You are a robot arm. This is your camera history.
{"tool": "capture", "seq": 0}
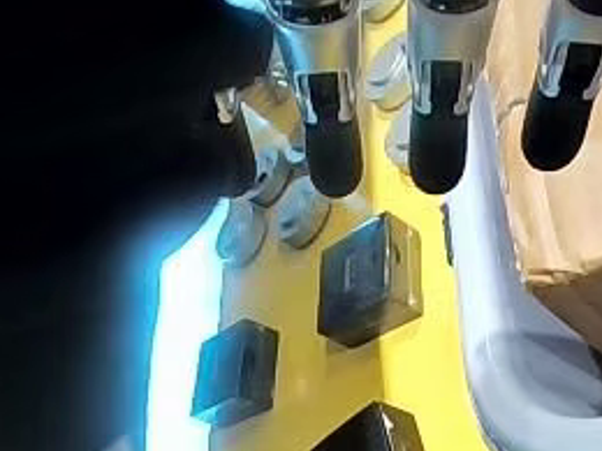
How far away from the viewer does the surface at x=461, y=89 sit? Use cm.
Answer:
14.2
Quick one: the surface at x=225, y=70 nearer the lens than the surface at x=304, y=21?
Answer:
Yes
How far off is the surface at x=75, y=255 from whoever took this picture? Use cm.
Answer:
6.3
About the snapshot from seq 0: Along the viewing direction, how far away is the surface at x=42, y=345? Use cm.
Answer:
6.4
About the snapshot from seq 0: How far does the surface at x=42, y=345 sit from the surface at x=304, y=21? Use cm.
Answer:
7.9
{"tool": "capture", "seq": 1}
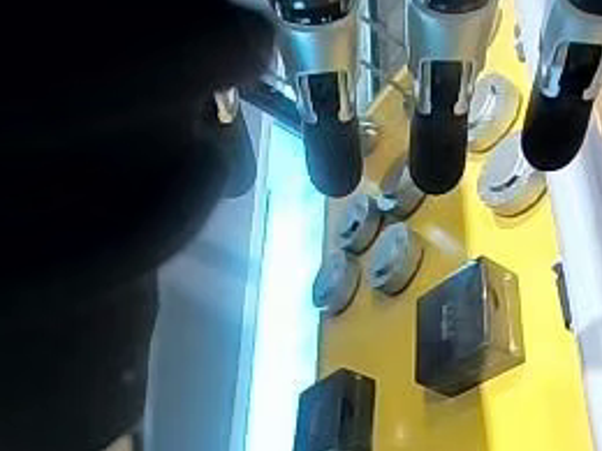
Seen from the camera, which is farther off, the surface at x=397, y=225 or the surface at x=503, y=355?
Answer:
surface at x=397, y=225
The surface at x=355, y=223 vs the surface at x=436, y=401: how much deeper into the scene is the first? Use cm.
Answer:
24.9
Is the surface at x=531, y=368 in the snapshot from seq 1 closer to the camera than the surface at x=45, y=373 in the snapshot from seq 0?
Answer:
No
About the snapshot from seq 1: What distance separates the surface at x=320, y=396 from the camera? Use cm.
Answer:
79.6
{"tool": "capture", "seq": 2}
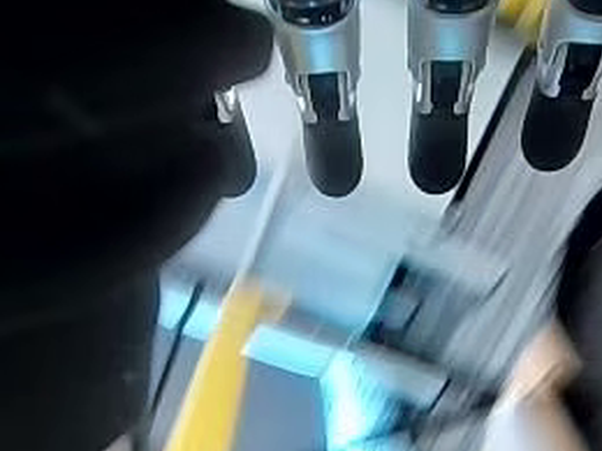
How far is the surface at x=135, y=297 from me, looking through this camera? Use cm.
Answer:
6.8
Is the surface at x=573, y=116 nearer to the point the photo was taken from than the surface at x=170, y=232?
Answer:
No
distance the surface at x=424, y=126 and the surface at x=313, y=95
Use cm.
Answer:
3.5
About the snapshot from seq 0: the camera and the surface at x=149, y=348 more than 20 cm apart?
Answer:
No
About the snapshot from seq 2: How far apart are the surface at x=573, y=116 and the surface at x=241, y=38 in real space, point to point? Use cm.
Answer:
11.0
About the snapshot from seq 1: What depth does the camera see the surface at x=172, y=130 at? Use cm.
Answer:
6.4
